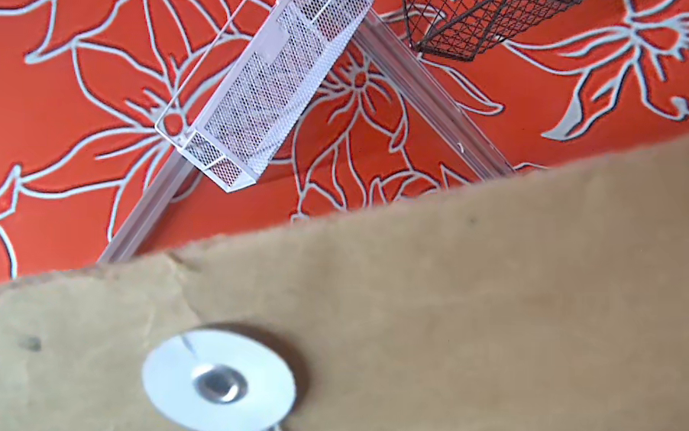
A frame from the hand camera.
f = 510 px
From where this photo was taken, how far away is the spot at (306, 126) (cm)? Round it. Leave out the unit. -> 77
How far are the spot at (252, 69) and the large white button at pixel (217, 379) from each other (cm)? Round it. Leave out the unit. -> 52
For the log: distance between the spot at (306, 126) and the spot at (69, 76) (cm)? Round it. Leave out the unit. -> 32
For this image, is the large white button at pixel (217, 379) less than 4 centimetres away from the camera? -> nope
